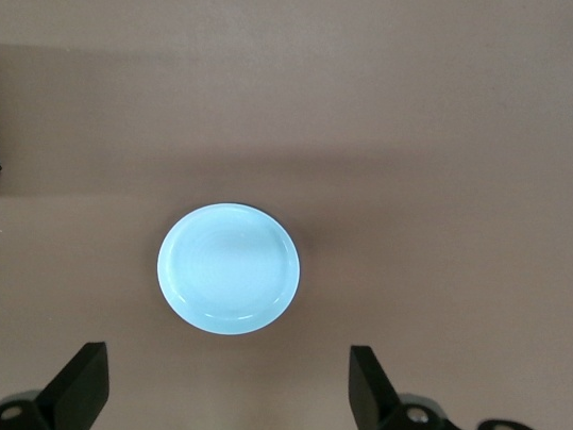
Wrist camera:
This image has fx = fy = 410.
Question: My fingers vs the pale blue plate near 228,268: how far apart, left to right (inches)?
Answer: Left by 1.1 inches

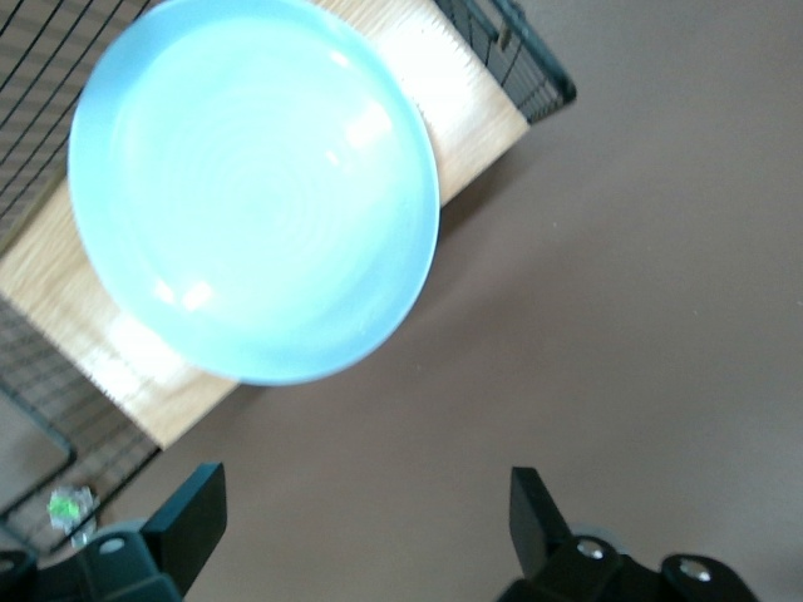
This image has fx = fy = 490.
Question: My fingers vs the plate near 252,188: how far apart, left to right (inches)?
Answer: Left by 2.6 inches

